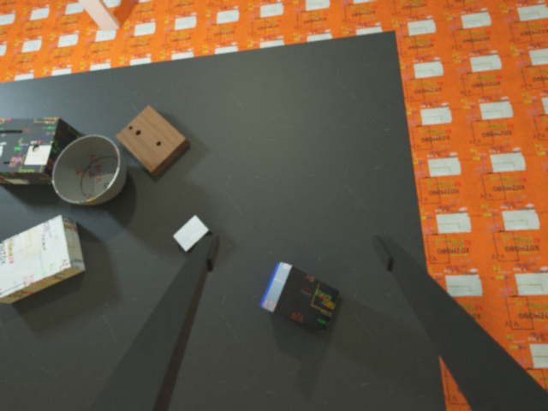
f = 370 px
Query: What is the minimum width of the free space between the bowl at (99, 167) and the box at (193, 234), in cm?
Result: 12.8 cm
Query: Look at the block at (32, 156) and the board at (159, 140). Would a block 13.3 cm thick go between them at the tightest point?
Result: no
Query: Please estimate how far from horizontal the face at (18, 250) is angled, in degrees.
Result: 0 degrees
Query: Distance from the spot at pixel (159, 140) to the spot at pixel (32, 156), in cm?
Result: 22.9 cm
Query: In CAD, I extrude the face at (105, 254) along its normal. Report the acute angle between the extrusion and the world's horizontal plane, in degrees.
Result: 90 degrees
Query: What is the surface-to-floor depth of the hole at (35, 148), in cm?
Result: 0.4 cm
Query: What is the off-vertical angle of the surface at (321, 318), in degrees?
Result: 33 degrees
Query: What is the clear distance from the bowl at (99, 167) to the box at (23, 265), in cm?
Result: 3.2 cm
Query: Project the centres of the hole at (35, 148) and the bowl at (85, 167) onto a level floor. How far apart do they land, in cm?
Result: 12.6 cm
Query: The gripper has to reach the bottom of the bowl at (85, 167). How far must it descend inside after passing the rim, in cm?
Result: 6.2 cm
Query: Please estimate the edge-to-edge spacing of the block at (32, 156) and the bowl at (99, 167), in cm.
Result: 2.7 cm
